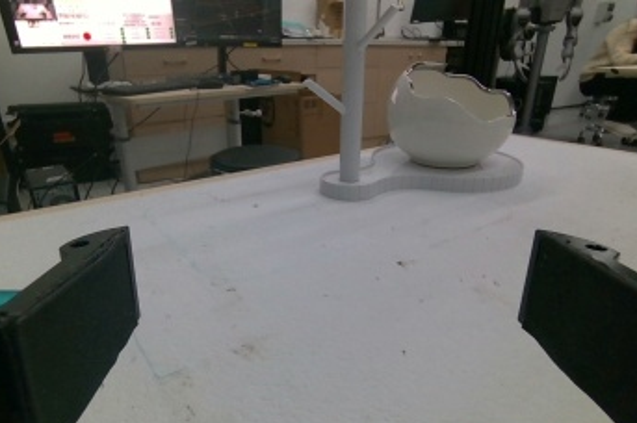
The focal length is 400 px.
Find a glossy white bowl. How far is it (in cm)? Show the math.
Pixel: (450, 115)
Edges: (390, 98), (502, 142)
Size in pixels = √((502 − 390)² + (142 − 98)²) = 120 px
Physical size ≈ 12.5 cm
Depth = focal length × physical size / size in pixels = 400 × 12.5 / 120 = 41.7 cm
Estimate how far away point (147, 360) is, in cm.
19.3
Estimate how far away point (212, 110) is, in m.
2.02
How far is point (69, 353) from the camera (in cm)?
6.5
